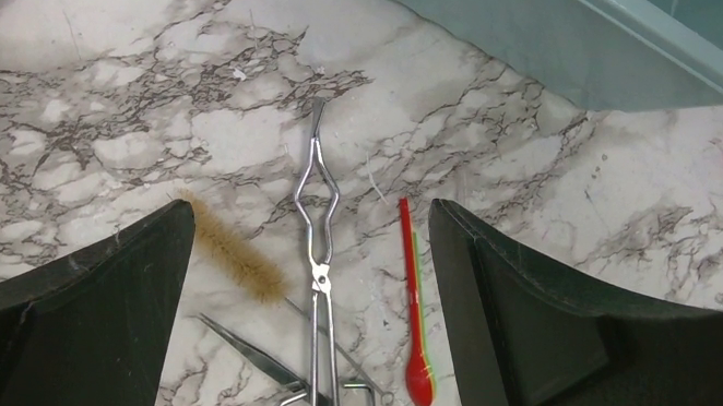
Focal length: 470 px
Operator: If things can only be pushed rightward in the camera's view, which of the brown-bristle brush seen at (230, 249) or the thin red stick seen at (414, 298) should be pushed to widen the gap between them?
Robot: the thin red stick
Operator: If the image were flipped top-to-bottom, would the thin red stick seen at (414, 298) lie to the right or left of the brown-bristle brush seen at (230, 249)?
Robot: right
